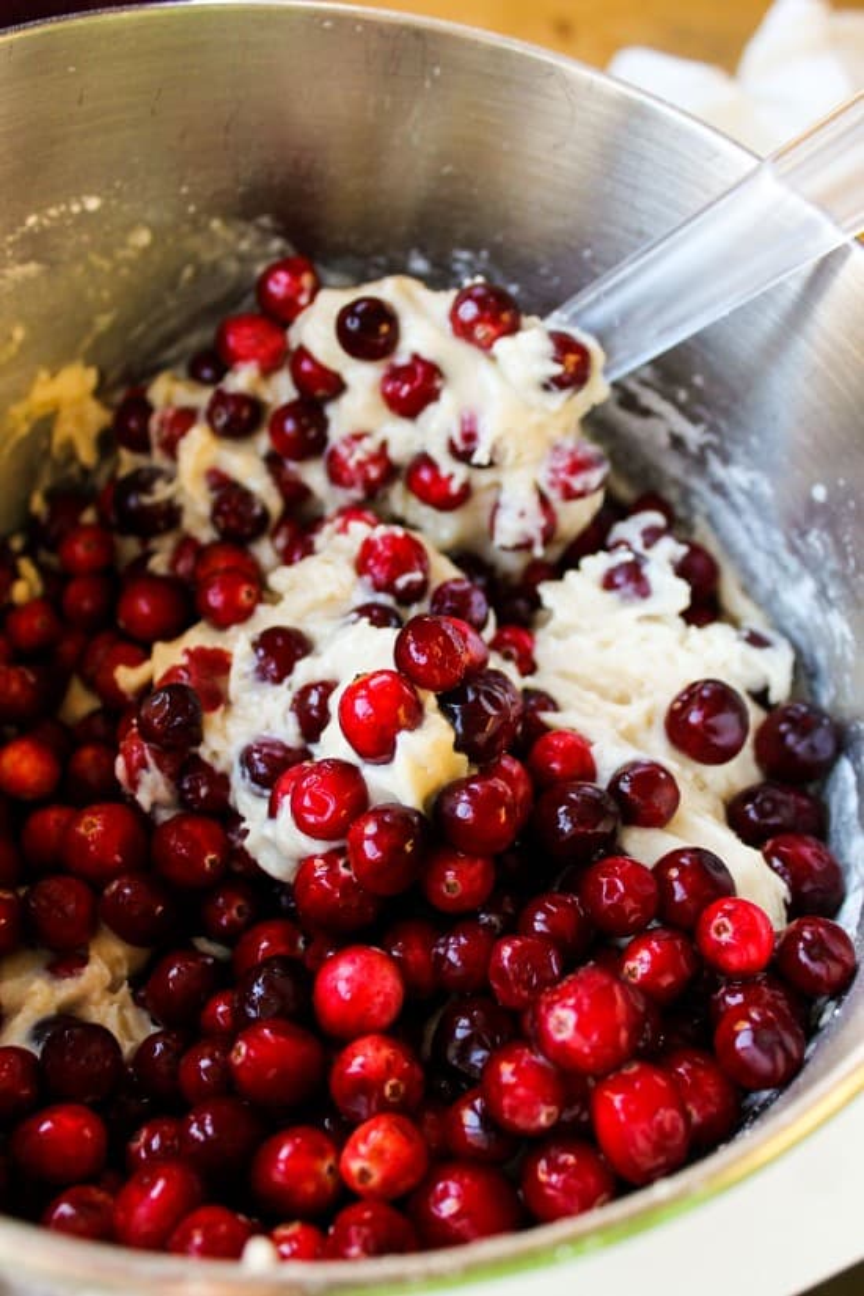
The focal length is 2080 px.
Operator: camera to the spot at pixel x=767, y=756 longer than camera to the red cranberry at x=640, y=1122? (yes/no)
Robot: yes
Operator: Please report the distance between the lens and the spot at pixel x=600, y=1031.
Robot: Looks like 34.7 cm.
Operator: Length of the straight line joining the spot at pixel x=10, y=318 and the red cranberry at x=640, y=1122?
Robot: Close to 22.0 cm.
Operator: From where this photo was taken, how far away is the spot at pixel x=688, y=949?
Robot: About 37.8 cm.
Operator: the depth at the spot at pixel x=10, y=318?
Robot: It's roughly 44.6 cm from the lens.
